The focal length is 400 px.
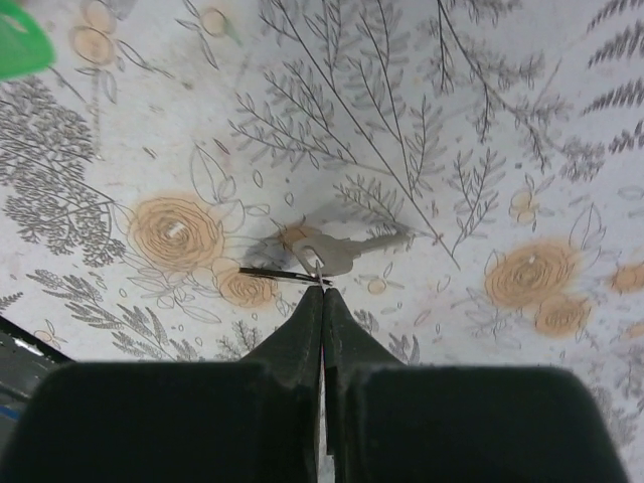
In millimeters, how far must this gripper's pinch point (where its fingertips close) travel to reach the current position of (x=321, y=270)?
38

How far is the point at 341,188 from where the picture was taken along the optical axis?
16.4 centimetres

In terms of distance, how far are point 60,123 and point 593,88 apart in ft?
0.646

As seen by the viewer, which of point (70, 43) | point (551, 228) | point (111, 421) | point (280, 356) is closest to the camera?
point (111, 421)

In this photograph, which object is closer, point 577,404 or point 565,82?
point 577,404

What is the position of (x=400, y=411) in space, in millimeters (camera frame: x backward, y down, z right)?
(-32, 13, 6)

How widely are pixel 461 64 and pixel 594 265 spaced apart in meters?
0.127

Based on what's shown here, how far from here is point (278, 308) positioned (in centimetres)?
20.1

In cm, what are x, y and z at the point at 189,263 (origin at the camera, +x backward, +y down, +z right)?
(-18.2, 0.8, -6.3)

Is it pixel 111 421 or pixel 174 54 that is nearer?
pixel 111 421

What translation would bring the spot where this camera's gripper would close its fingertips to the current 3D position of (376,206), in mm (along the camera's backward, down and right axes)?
(-20, -35, 23)

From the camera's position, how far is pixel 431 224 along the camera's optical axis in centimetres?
17.7

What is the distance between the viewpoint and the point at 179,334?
20.9 centimetres

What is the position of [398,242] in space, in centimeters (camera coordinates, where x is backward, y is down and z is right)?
(-18.1, -0.2, 3.4)

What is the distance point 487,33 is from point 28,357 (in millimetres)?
268

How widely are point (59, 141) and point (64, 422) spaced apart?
0.150 metres

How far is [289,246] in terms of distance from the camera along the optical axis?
0.179m

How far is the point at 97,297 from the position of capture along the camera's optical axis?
19.2cm

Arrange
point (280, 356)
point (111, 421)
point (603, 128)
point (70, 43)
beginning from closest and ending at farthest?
point (111, 421), point (280, 356), point (70, 43), point (603, 128)

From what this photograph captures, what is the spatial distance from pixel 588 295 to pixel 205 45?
216 mm

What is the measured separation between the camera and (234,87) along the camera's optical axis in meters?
0.139

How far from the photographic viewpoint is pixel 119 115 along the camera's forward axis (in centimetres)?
14.2

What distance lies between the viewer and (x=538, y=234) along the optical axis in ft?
0.598

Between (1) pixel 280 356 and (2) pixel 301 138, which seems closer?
(1) pixel 280 356

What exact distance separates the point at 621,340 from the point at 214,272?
235 mm

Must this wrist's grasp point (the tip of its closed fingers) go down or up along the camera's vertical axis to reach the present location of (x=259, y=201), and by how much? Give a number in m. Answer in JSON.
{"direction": "up", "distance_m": 0.037}

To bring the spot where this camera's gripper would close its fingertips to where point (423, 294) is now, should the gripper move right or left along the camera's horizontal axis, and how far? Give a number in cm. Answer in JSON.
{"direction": "right", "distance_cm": 5.0}
